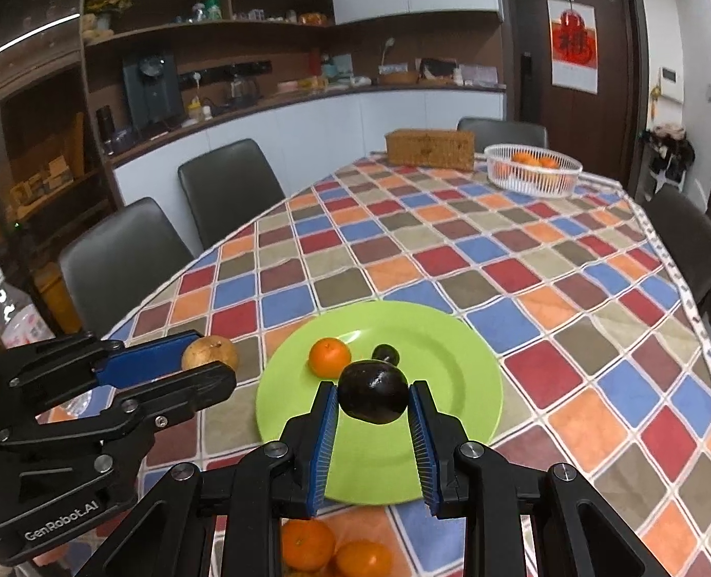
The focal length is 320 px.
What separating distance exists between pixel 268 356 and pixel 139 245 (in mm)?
695

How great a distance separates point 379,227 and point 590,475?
0.495 m

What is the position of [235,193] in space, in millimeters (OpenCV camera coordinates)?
(-439, -350, 1061)

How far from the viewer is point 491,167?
0.722m

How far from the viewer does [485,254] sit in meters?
0.452

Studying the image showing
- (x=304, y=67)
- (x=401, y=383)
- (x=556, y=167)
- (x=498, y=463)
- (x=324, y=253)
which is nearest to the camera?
(x=498, y=463)

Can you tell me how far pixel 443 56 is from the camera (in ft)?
5.257

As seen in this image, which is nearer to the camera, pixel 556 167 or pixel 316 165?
pixel 556 167

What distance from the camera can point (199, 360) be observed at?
13.3 cm

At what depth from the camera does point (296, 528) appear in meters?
0.163

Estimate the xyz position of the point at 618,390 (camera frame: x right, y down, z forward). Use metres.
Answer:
(0.267, 0.100, 0.227)

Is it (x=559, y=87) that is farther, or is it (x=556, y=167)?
(x=559, y=87)

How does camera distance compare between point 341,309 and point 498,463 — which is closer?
point 498,463

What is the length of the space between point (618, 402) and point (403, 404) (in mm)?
268

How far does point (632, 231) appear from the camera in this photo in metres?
0.478

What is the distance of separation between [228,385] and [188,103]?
1.657m

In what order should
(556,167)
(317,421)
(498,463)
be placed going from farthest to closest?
(556,167), (317,421), (498,463)

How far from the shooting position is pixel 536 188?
64.3cm

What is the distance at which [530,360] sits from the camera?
0.284 meters

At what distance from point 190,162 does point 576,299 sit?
1145 mm

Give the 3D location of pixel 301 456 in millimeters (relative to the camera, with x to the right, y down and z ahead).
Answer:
(-15, 45, 76)

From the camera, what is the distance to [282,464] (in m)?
0.072

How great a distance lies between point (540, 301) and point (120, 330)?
2.077ft
